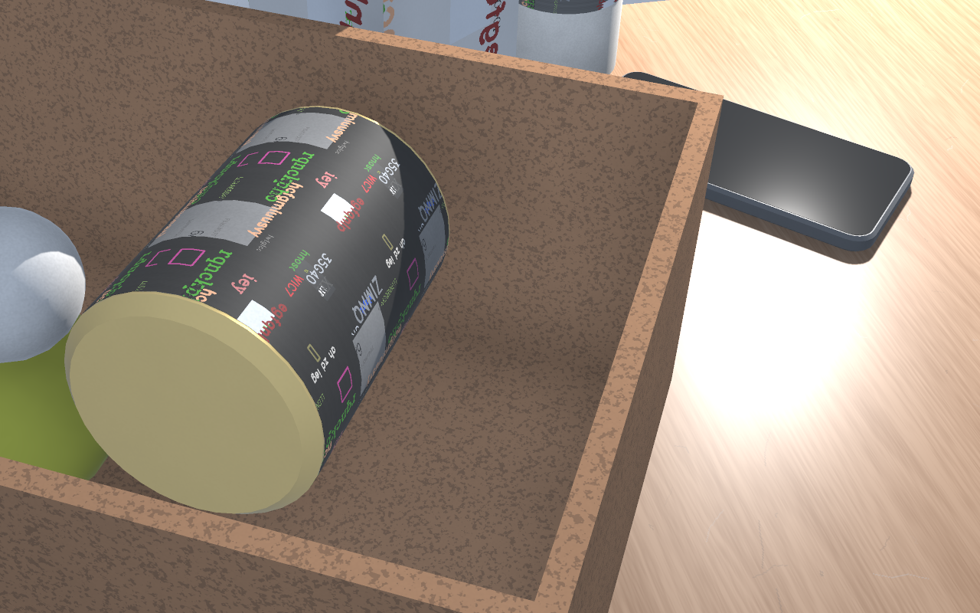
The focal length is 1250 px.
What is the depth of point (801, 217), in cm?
51.9
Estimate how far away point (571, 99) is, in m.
0.385
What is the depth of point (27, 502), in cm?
25.5
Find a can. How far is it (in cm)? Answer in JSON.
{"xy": [261, 313], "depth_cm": 30.8}
